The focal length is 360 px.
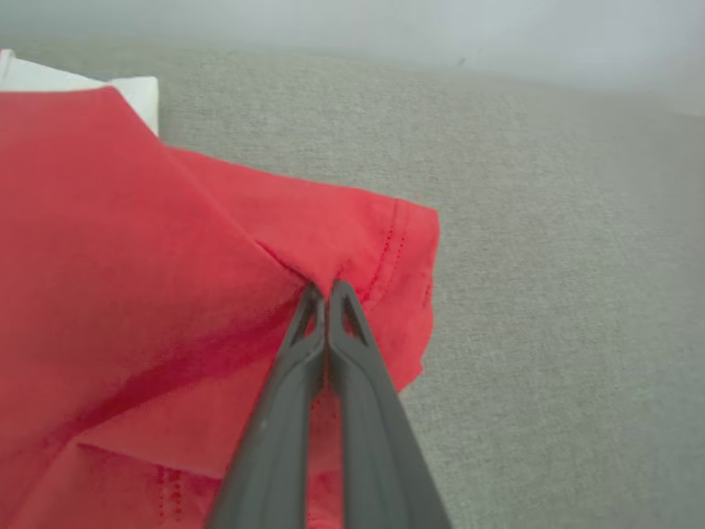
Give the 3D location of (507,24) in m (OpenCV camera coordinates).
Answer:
(0.153, -0.237, 0.356)

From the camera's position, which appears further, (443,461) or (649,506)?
(649,506)

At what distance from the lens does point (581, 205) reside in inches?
9.00

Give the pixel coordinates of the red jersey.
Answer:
(74,257)

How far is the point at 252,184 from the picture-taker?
0.547 ft

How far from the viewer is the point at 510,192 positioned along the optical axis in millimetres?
214

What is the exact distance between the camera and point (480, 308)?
0.18m

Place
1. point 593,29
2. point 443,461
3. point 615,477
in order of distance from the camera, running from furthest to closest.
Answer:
point 593,29 → point 615,477 → point 443,461

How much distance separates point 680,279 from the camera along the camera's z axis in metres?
0.23

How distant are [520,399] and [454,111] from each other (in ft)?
0.56

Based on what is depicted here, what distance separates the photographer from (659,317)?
215mm

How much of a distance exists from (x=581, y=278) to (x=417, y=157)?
112 millimetres

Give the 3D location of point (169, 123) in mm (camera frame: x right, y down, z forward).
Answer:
(-91, -70, 169)

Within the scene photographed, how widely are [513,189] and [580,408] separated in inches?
4.70

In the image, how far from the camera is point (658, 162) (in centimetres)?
27.9

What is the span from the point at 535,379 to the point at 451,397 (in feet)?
0.15

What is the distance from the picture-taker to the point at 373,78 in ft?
0.73

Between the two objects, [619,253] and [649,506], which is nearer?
[649,506]
